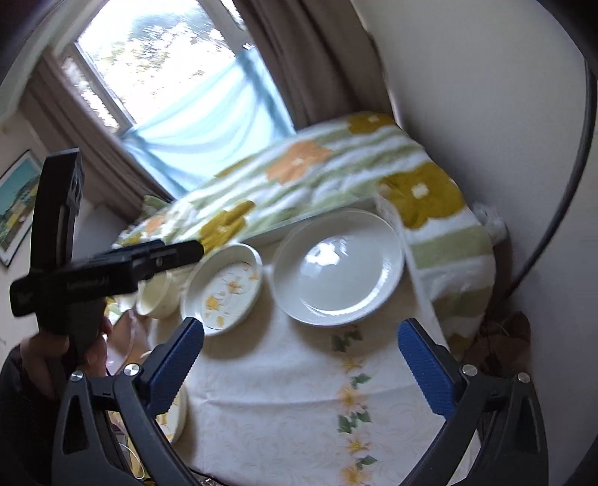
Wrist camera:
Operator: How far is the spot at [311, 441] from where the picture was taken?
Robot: The spot at [311, 441] sits about 18.9 cm away.
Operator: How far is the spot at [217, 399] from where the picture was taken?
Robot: 26.1 cm.
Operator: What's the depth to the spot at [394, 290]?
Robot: Roughly 25.6 cm.
